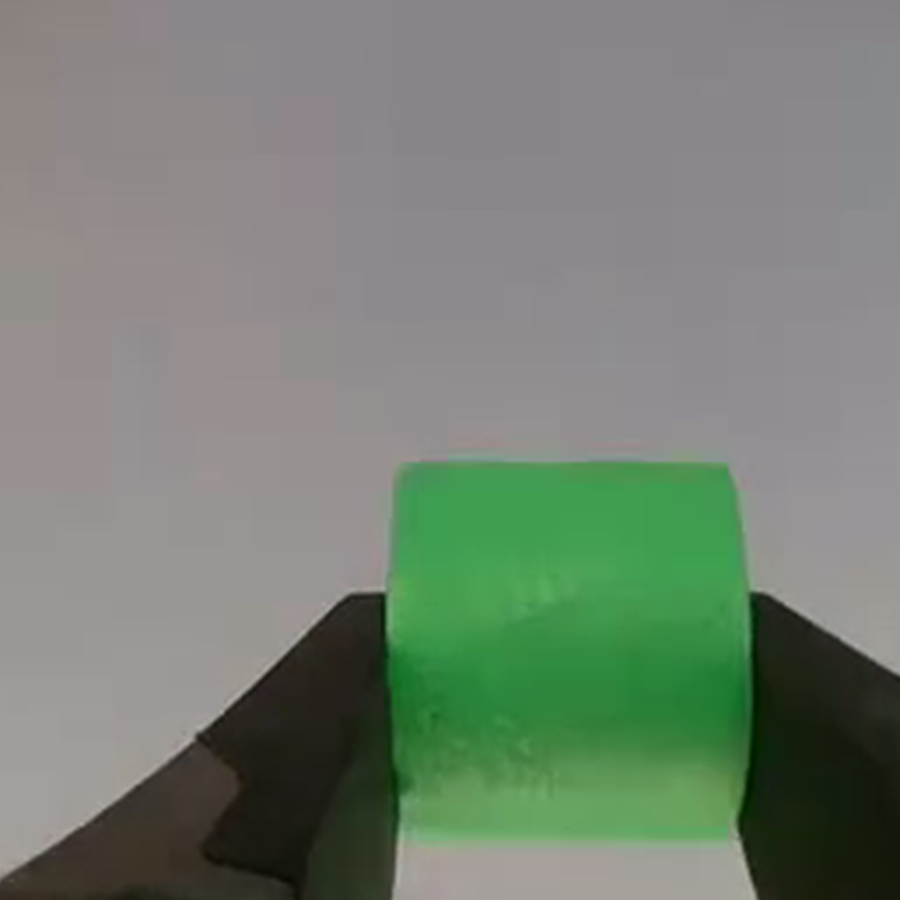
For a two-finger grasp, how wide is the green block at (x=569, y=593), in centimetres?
2.9 centimetres

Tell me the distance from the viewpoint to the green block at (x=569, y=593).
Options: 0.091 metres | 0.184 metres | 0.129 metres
0.091 metres

